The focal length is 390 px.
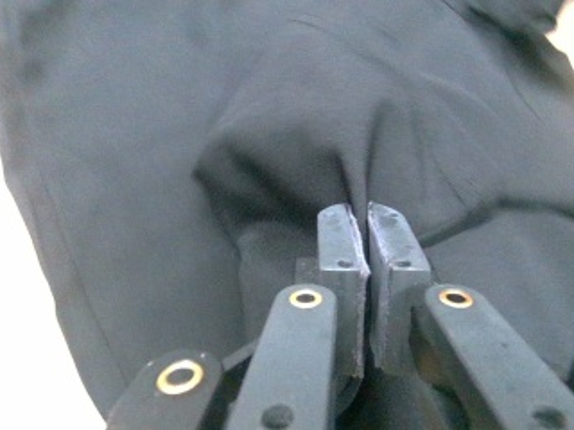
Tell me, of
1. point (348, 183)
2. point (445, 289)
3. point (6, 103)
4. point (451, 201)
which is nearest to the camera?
point (445, 289)

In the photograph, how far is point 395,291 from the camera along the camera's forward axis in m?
0.08

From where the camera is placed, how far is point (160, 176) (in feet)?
0.58

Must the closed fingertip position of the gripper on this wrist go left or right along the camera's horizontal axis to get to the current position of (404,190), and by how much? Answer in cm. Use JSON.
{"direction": "right", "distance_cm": 3.0}

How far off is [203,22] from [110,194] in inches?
4.60

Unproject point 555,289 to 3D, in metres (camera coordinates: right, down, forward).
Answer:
(0.108, 0.030, 0.148)

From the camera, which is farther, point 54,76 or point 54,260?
point 54,76

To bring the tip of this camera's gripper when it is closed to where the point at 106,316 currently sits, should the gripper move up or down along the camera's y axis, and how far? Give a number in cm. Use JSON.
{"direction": "down", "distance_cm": 2.8}

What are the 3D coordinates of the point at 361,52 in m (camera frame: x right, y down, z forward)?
(0.037, -0.081, 0.192)

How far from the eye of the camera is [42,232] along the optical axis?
0.17m

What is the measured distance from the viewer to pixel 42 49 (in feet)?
0.70

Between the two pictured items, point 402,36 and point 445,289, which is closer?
point 445,289

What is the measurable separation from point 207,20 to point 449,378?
0.23 m

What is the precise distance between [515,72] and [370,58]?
0.09 metres

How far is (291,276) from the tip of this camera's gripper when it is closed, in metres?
0.04

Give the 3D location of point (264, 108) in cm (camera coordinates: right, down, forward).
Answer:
(-0.9, -4.4, 16.4)

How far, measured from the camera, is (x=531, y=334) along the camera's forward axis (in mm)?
132

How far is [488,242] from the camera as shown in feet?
0.52

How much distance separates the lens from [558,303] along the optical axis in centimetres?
14.3

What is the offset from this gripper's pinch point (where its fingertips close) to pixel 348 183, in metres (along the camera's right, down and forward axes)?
(0.003, -0.018, 0.022)

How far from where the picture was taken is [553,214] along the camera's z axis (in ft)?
0.54

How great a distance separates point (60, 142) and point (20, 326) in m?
0.08

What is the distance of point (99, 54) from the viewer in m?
0.21

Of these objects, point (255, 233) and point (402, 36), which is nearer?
point (255, 233)

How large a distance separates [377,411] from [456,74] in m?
0.17

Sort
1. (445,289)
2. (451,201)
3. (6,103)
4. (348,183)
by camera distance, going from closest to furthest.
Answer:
(445,289) < (348,183) < (451,201) < (6,103)

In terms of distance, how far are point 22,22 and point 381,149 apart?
0.664ft
